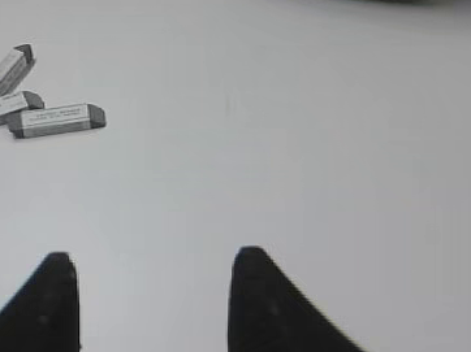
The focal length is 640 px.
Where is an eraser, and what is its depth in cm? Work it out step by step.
Pixel: (29, 125)
Endpoints: (8, 126), (104, 116)
Apparent size = √((104 − 8)² + (126 − 116)²) = 97 px
True size ≈ 6.0 cm
Depth = focal length × true size ÷ apparent size = 640 × 6.0 ÷ 97 = 39.6 cm
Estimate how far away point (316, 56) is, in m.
0.45
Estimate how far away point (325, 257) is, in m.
0.35
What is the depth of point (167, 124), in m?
0.41
